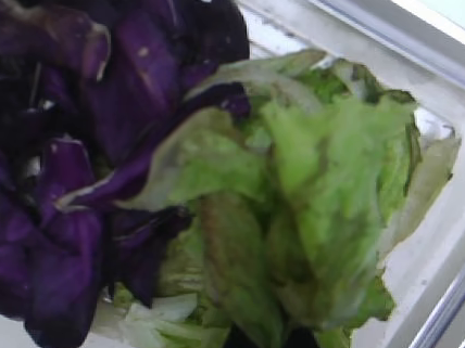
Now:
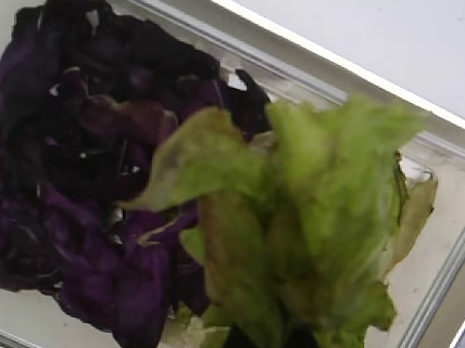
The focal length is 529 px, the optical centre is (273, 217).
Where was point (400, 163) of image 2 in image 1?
[415, 112]
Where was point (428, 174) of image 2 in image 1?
[449, 128]
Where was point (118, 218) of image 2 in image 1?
[34, 172]
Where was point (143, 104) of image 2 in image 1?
[62, 12]
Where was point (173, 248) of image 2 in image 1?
[105, 214]
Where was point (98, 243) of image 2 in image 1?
[4, 204]
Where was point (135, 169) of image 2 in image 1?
[47, 105]
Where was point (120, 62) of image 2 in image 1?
out of view
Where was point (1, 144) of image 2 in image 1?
out of view
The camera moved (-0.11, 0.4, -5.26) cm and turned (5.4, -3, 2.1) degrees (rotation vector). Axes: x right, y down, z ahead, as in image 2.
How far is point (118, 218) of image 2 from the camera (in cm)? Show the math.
In image 1: (34, 172)
Lens distortion: small
Without the rotation = (34, 172) rotated by (-5.4, 3, -2.1) degrees = (67, 230)
Disparity in x = 67 - 118 = -51 px
Pixels from centre = 67 - 273 = -206 px
Depth = (focal length × move right - pixels from centre × move ahead) / disparity = (529 × (-0.11) - (-206) × (-5.26)) / (-51) = (-58.19 - 1083.56) / (-51) = -1141.75 / (-51) = 22.4 cm
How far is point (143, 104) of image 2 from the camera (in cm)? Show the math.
In image 1: (62, 12)
Lens distortion: small
Without the rotation = (62, 12) rotated by (-5.4, 3, -2.1) degrees = (93, 78)
Disparity in x = 93 - 143 = -50 px
Pixels from centre = 93 - 273 = -180 px
Depth = (focal length × move right - pixels from centre × move ahead) / disparity = (529 × (-0.11) - (-180) × (-5.26)) / (-50) = (-58.19 - 946.8) / (-50) = -1004.99 / (-50) = 20.1 cm
